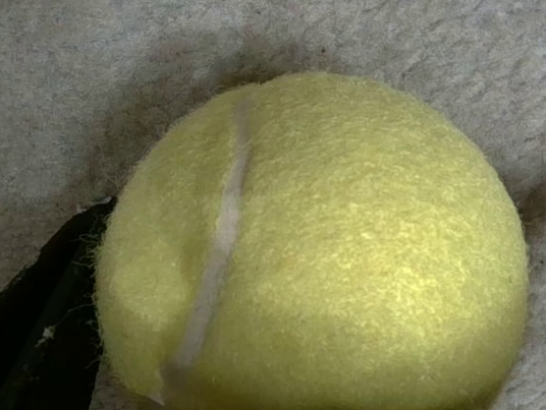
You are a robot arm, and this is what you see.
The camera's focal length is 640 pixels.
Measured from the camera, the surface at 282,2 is 14 centimeters away.
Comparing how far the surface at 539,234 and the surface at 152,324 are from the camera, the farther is the surface at 539,234.
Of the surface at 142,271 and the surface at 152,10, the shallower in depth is the surface at 142,271.
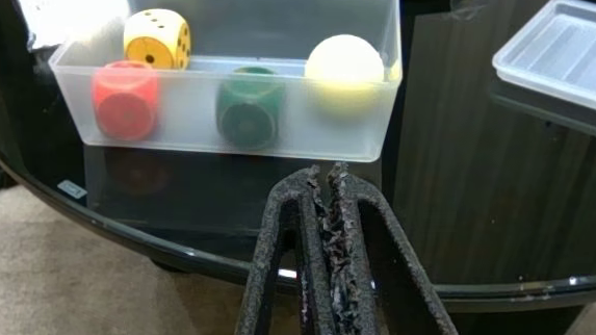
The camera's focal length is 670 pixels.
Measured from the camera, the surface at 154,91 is 51 centimeters away.
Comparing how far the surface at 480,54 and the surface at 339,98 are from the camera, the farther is the surface at 480,54.
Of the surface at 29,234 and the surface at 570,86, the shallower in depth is the surface at 570,86.
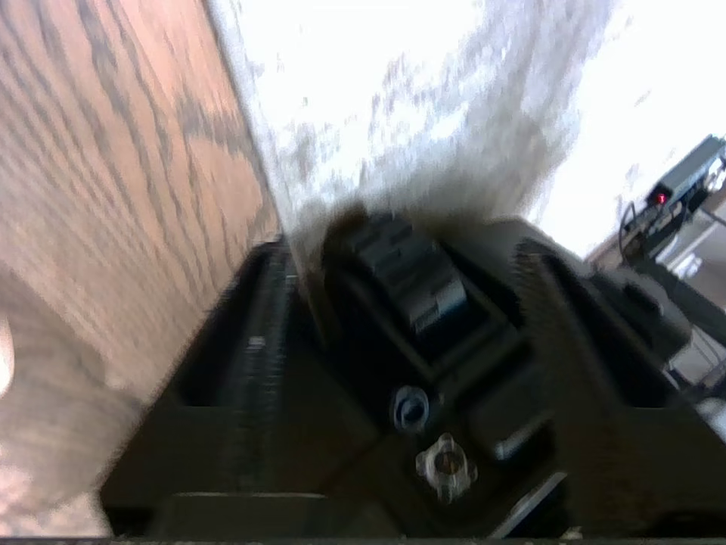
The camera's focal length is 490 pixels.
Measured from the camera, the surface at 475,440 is 31 centimeters away.
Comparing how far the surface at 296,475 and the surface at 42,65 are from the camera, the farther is the surface at 296,475.
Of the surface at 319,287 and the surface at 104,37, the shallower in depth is the surface at 104,37.
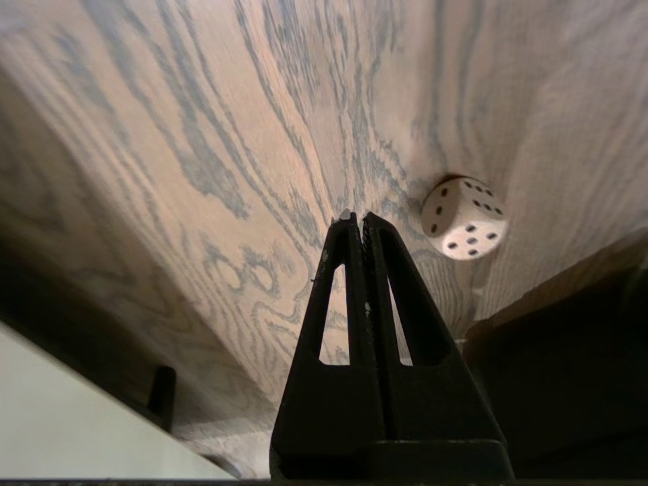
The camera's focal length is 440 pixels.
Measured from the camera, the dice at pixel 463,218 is 33 centimeters away.
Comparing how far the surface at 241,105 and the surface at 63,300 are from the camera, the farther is the surface at 63,300.
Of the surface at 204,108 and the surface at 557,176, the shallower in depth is the surface at 204,108.
